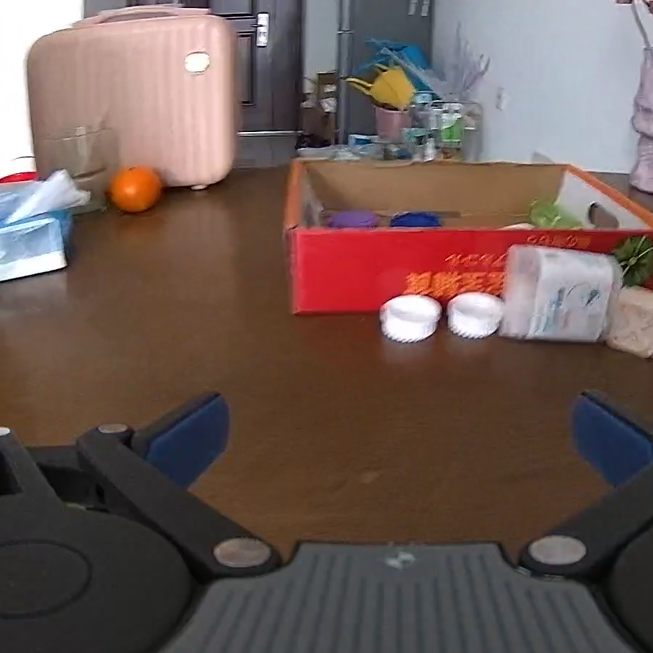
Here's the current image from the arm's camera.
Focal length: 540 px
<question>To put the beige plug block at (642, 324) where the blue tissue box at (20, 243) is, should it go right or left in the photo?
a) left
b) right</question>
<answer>a)</answer>
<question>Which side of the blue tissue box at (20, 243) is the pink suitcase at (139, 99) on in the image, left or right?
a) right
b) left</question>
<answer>a)</answer>
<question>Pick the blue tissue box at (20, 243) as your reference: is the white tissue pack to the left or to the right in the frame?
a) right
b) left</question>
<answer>a)</answer>
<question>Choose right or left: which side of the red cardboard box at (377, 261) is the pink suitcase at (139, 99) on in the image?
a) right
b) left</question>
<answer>b)</answer>
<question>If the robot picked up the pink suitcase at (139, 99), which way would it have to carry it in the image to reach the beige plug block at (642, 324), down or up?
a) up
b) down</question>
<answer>b)</answer>
